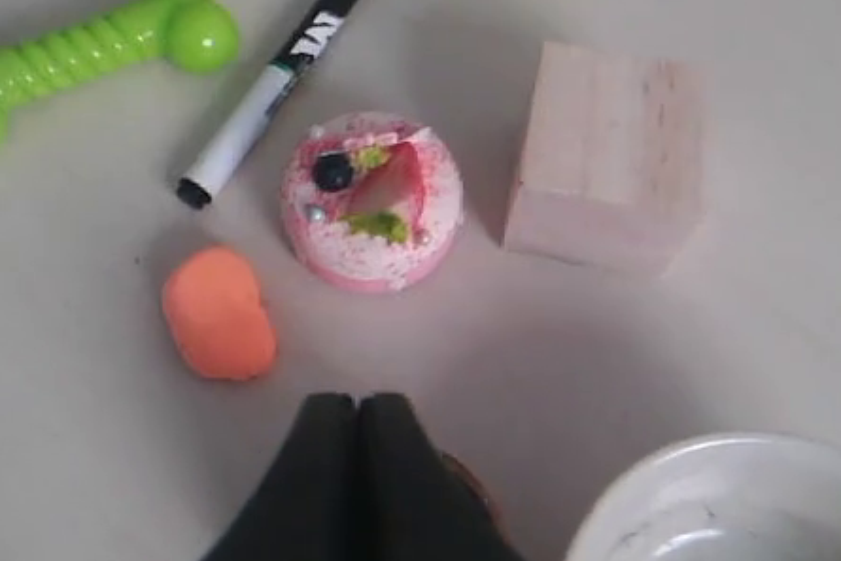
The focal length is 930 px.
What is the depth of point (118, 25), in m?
0.393
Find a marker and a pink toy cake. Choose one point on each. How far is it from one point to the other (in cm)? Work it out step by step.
Marker: at (320, 25), depth ≈ 40.4 cm
Pink toy cake: at (371, 195), depth ≈ 32.7 cm
Offset in the image plane ≈ 7.7 cm
Depth offset = 40.4 - 32.7 = 7.7 cm
Straight-line distance = √(offset in the image plane² + depth offset²) = √(7.7² + 7.7²) = 10.9 cm
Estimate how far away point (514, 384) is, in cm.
34.3
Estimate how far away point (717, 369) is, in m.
0.343
